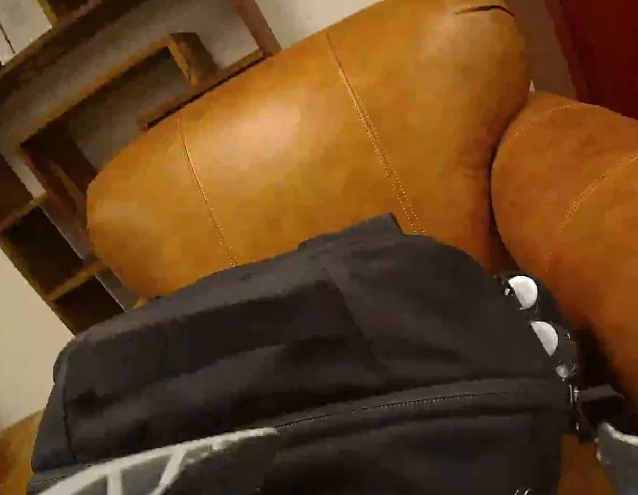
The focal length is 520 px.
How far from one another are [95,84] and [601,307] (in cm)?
159.1

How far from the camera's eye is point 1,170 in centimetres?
193.4

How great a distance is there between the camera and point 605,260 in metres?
0.43

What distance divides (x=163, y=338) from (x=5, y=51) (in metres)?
1.99

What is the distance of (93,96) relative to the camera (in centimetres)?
168.1

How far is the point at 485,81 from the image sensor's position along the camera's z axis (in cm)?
79.4

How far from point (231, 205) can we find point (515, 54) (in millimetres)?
527

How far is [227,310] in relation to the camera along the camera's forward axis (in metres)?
0.22

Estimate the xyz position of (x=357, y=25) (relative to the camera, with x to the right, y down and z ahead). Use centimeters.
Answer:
(5.5, -36.3, 85.1)

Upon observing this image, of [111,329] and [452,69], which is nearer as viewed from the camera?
[111,329]

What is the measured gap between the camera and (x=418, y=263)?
0.727 ft

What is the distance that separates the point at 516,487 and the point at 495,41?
76.6 centimetres

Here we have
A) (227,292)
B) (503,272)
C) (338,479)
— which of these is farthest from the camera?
(503,272)

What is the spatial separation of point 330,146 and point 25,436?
121.4cm

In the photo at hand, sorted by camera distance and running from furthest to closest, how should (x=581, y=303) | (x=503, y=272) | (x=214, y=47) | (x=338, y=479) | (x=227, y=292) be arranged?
(x=214, y=47)
(x=503, y=272)
(x=581, y=303)
(x=227, y=292)
(x=338, y=479)

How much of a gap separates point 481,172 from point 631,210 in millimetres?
367

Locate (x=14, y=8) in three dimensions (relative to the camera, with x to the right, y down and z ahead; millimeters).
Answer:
(-1027, -792, 1738)

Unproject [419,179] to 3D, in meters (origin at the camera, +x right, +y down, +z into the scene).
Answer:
(0.145, -0.107, 0.778)

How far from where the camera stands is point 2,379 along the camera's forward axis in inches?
90.91

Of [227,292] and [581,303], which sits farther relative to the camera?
[581,303]

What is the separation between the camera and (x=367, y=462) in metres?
0.20

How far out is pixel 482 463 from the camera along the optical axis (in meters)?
0.20

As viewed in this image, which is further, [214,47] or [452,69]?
[214,47]
